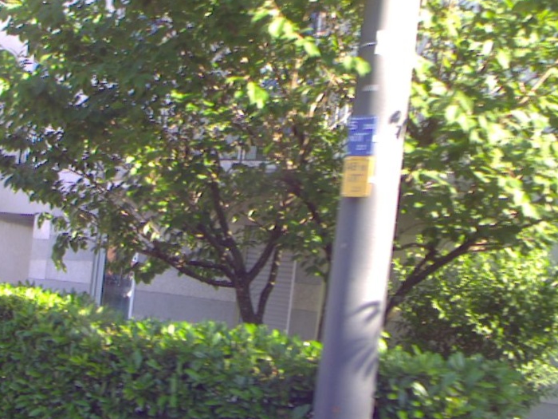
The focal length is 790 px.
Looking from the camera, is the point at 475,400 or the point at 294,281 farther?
the point at 294,281

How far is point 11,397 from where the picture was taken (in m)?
5.14

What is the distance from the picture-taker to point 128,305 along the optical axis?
10.5m

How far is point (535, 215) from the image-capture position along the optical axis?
4933mm

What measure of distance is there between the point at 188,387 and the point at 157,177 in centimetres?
172

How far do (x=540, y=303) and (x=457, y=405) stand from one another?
2.88 meters

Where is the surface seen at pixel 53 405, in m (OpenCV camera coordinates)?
(-1.50, 1.24, 5.01)

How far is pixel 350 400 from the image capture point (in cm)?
394

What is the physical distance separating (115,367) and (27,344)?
0.77 meters

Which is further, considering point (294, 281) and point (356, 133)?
point (294, 281)

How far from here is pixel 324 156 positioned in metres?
5.98

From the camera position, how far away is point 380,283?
4.09 metres

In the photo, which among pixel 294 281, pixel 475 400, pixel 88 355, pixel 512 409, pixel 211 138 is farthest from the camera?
pixel 294 281

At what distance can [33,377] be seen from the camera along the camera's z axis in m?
5.05

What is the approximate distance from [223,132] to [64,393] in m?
1.95

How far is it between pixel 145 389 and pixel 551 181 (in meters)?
2.74

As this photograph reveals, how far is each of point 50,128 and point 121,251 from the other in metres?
1.24

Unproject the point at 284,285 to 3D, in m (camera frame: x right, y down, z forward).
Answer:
(0.05, 0.85, 9.27)

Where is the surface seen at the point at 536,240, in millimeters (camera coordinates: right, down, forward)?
(1727, 224, 5598)

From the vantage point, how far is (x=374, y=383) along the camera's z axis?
160 inches

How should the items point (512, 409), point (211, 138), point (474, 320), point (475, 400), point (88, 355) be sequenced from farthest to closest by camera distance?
point (474, 320)
point (211, 138)
point (88, 355)
point (512, 409)
point (475, 400)

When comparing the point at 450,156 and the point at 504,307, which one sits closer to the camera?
the point at 450,156

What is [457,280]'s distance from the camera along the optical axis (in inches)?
308
